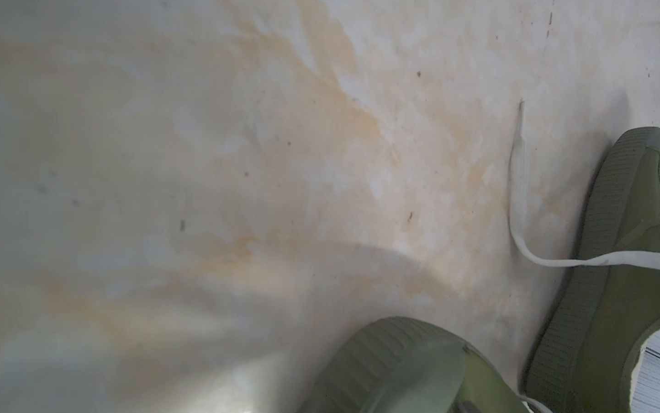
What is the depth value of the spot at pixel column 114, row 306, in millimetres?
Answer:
85 millimetres
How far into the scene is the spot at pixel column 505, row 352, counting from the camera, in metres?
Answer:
0.197 metres
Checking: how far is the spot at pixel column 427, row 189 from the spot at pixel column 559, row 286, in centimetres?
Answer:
19.5 centimetres
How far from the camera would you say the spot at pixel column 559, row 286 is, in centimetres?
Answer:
23.4 centimetres
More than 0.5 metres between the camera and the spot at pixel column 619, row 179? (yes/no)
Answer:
No
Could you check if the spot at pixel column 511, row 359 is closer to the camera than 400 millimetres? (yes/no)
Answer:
Yes
